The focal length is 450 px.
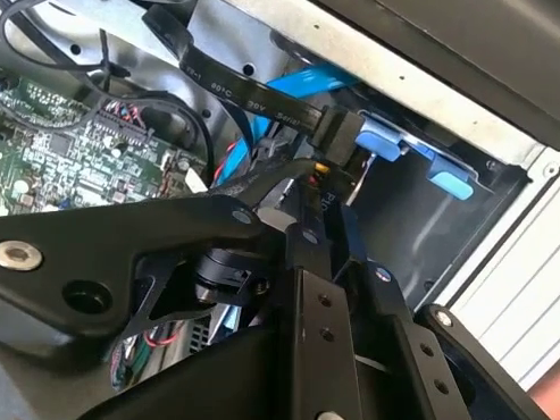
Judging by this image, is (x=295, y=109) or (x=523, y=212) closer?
(x=295, y=109)

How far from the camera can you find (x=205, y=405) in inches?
2.66

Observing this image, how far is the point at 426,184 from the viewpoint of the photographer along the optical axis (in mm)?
213

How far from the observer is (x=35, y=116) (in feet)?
0.910

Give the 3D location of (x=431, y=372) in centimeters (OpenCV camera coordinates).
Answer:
(2.9, 3.2, 8.5)

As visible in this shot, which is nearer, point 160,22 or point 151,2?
point 160,22

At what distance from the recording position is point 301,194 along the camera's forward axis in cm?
14.6

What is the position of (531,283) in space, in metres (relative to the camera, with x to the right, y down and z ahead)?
(0.220, 0.064, 0.379)

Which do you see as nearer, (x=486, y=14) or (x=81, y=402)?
(x=81, y=402)

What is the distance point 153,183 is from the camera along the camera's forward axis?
29.7 centimetres

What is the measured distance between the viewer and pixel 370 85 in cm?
13.0

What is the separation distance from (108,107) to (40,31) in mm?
56

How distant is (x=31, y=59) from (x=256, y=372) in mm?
249

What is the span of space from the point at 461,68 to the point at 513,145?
0.104ft

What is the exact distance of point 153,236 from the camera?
9.0 cm

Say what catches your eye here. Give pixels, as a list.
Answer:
- flat black wire (217, 81)
- blue wire (303, 81)

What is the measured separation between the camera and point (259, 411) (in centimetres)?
7.1

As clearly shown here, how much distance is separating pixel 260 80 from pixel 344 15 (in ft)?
0.255
